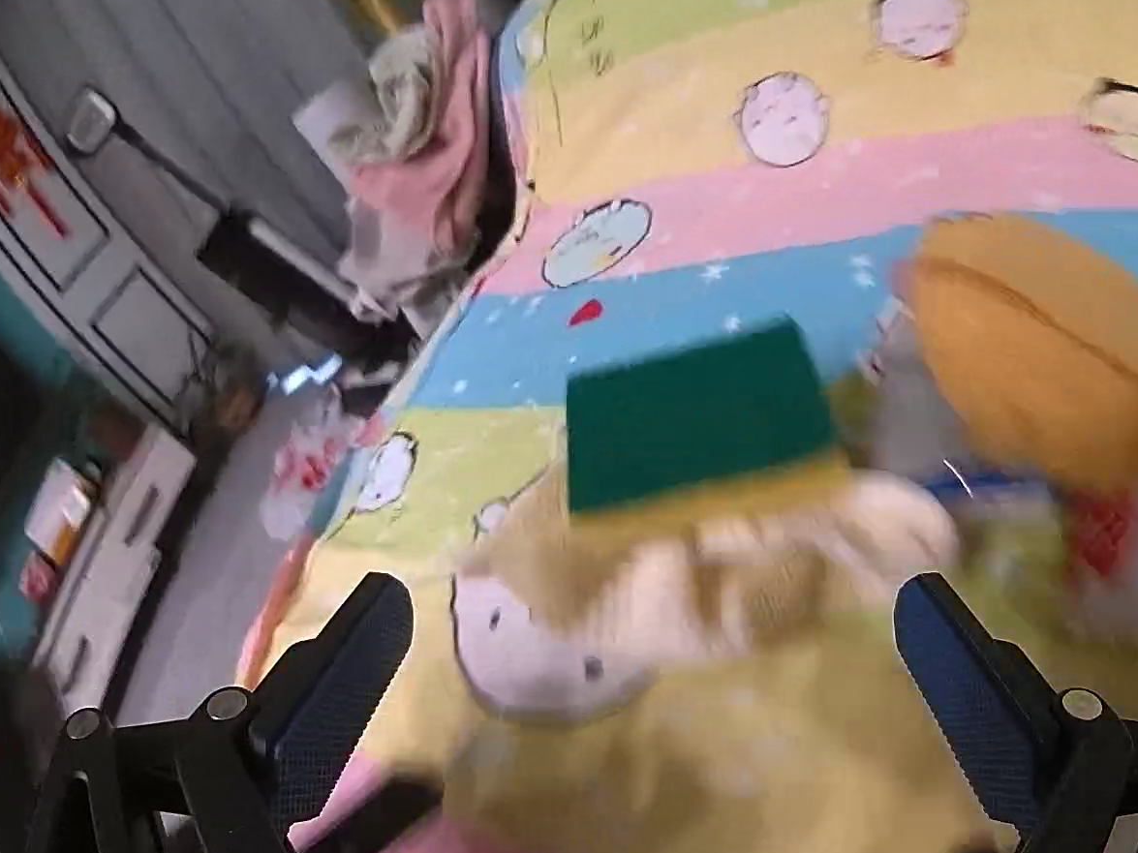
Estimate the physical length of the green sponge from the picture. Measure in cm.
8.7 centimeters.

